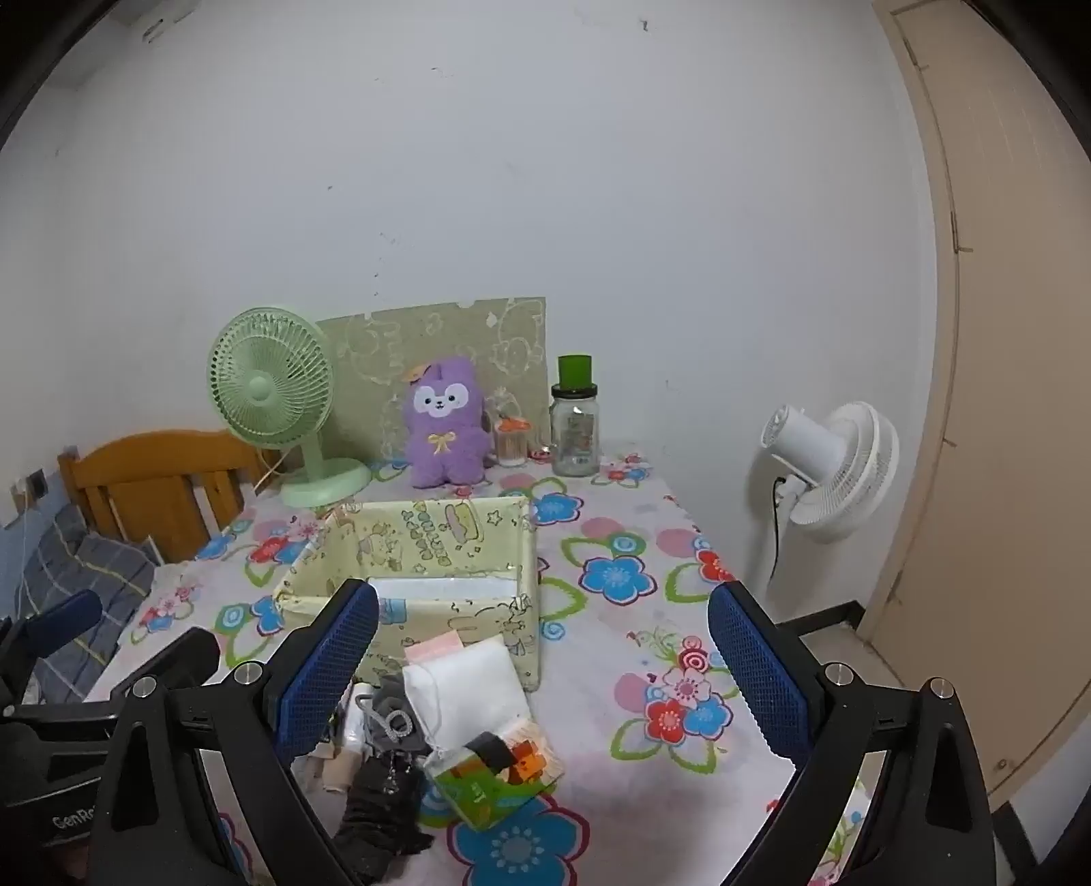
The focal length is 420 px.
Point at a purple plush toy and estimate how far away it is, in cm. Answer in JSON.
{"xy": [449, 447], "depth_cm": 63.6}
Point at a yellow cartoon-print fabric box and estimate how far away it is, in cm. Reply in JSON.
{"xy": [468, 540], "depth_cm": 40.0}
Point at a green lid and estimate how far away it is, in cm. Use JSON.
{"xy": [573, 367], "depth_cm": 61.1}
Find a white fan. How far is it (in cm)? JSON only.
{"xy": [843, 463], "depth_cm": 62.1}
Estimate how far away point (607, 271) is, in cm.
68.1
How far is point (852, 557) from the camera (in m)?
1.000
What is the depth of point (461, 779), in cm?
18.2
